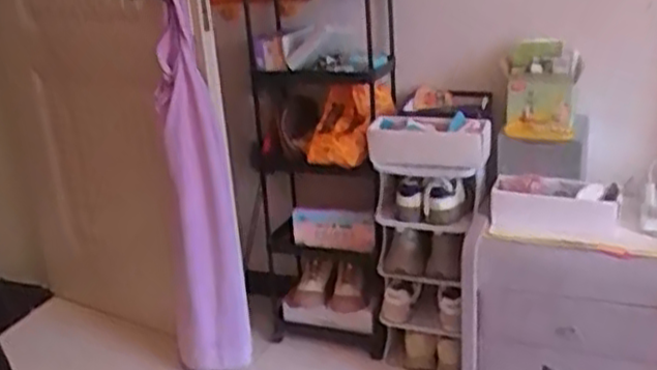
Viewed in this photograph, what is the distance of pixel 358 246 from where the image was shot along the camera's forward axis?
1956 millimetres

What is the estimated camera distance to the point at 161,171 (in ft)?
6.078

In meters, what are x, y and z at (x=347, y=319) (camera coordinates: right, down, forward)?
(0.048, 0.348, 2.014)

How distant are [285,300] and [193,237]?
36.2cm

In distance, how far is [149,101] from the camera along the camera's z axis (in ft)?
5.898

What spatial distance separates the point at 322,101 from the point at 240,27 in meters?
0.261

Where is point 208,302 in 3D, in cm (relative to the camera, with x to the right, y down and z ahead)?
(-29.3, 28.5, 189.1)

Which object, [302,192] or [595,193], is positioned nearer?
[595,193]

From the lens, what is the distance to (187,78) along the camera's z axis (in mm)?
1742

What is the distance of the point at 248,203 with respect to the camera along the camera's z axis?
81.85 inches

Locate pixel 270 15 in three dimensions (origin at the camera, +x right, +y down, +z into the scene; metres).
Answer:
(-0.139, -0.407, 1.851)

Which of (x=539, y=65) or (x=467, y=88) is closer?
(x=539, y=65)

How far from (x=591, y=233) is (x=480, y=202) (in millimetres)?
247

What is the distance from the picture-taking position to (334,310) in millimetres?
2041

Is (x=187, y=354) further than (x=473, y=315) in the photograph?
Yes

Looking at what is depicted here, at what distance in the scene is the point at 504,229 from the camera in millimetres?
1793

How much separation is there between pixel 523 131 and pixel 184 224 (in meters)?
0.816

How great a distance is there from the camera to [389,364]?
6.504 ft

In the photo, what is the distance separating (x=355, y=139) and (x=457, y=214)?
291 mm

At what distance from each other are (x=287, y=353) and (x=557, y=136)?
924 millimetres

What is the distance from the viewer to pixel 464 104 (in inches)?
72.72
